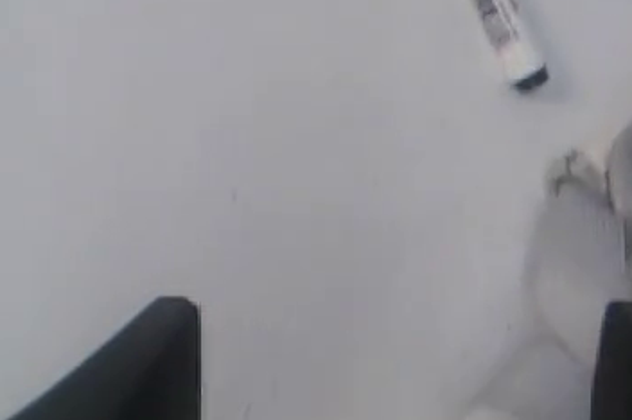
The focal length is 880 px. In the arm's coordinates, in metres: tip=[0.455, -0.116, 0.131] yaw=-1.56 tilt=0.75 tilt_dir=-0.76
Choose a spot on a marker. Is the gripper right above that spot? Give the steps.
Marker: at (514, 58)
Where the gripper would land: (118, 303)
Error right in the picture ≈ 0.133 m
Error up in the picture ≈ 0.082 m
Picture right, in the arm's axes = (cos(yaw), sin(yaw)) = (cos(-1.56), sin(-1.56)) = (0.011, -1.000)
Picture up, in the arm's axes = (-sin(yaw), cos(yaw)) = (1.000, 0.011)
Move = error right × picture right + error up × picture up = 0.133 × (0.011, -1.000) + 0.082 × (1.000, 0.011) = (0.083, -0.132) m
New position = tip + move = (0.455, -0.116) + (0.083, -0.132) = (0.538, -0.248) m
Distance to move = √(0.083² + (-0.132)²) = 0.156 m
Lined up (within 0.02 m)? 0.156 ≥ 0.02, so no
